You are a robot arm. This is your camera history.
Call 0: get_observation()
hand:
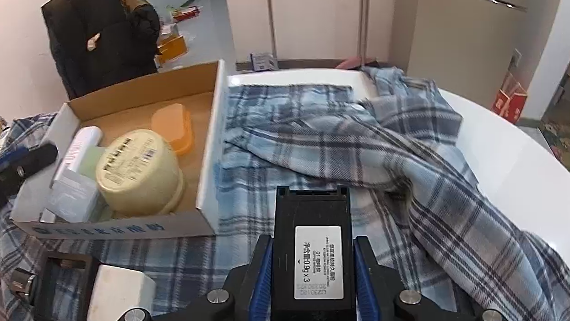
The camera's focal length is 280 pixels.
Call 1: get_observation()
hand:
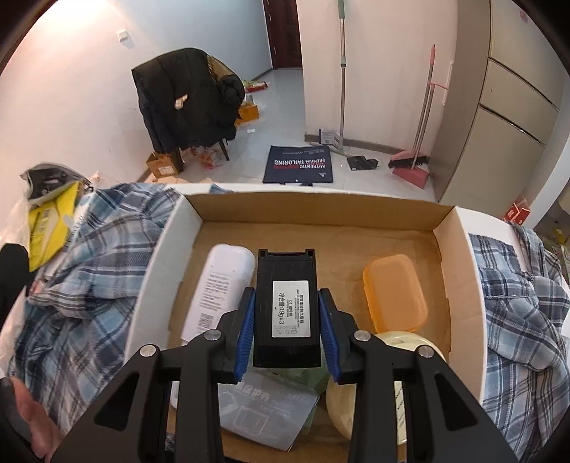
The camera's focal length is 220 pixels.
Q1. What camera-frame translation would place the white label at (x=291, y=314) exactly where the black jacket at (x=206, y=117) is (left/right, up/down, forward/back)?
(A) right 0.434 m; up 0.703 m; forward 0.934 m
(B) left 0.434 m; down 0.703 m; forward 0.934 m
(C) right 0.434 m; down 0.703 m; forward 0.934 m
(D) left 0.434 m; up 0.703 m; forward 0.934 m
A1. (D)

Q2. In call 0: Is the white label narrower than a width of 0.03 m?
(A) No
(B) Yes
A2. (B)

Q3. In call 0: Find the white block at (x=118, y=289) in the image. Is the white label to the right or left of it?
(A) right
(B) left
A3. (A)

